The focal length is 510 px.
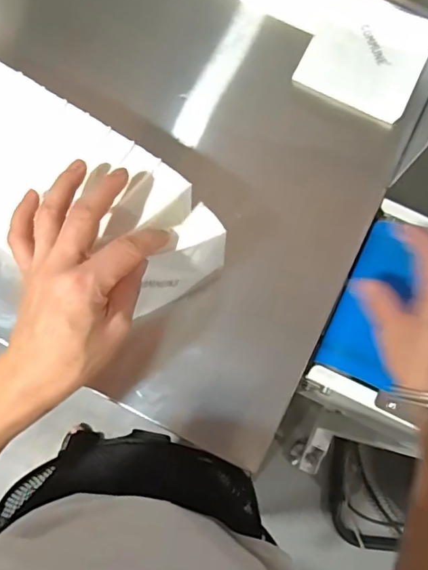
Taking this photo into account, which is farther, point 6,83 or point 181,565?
point 6,83

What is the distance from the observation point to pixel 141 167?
38.1 centimetres

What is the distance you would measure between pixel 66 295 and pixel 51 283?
0.01m

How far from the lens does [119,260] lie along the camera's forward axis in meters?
0.32

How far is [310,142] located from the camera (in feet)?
1.80

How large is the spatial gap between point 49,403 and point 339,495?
110.9 cm

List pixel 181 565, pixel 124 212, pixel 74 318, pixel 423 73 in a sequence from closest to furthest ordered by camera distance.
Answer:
pixel 181 565, pixel 74 318, pixel 124 212, pixel 423 73

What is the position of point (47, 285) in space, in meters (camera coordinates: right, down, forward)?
(-0.102, 0.000, 0.315)

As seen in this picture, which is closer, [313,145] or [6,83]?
[6,83]

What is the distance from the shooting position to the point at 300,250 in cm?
49.3

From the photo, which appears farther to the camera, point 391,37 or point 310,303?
point 391,37

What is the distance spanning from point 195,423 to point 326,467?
930 millimetres

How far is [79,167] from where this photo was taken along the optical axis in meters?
0.35

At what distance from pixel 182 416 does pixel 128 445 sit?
2.41 inches

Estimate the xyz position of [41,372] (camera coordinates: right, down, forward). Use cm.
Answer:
(-10.6, 5.4, 31.4)

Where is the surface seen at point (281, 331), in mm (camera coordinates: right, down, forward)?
(63, 43, 475)

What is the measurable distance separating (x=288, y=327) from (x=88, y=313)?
221mm

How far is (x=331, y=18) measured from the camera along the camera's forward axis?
538 millimetres

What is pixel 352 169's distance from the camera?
1.727ft

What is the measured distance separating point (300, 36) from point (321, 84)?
0.06 meters

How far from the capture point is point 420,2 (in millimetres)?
529

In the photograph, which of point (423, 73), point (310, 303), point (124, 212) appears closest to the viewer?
point (124, 212)

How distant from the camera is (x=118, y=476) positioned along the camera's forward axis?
1.545 feet
